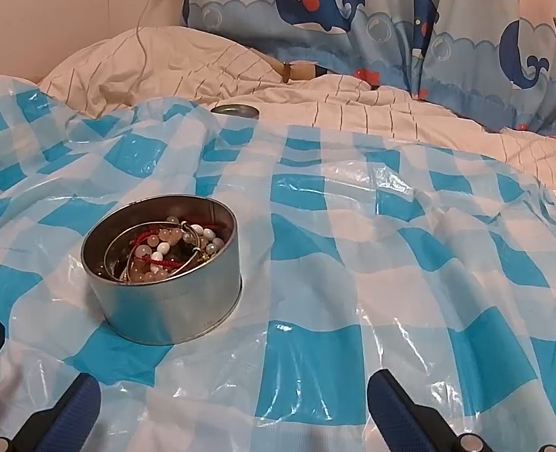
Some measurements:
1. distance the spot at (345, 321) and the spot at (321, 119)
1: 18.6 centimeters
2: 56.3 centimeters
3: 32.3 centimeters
2
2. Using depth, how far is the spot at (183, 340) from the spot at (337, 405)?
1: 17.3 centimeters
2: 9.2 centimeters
2
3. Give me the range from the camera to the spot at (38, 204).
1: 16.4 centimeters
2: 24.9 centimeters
2
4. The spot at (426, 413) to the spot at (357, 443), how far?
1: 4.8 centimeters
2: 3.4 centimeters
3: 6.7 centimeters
3
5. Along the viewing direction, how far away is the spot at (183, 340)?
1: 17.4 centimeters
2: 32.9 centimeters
1
